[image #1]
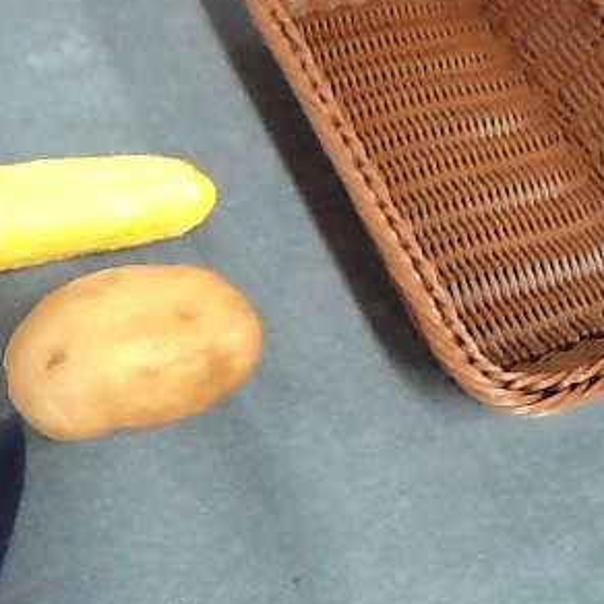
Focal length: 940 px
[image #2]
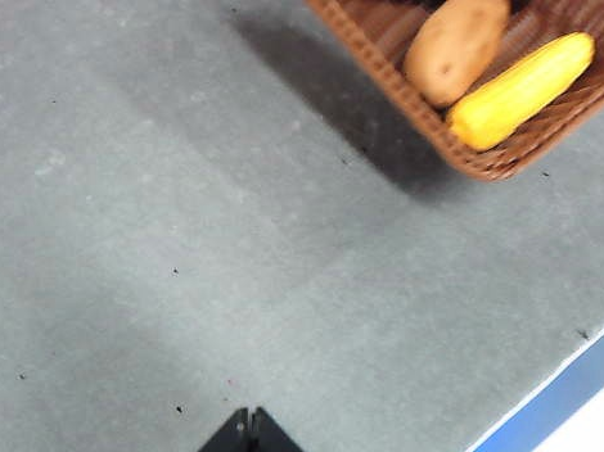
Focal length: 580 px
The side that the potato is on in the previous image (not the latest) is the left.
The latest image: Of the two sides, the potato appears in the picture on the right.
